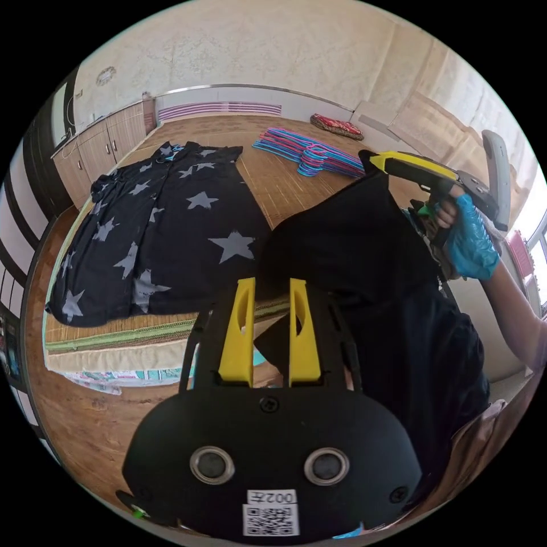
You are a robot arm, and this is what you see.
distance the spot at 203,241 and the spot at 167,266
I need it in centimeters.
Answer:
8.1
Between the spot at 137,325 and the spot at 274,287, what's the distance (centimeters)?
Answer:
22.9
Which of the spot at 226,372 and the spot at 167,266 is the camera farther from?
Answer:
spot at 167,266
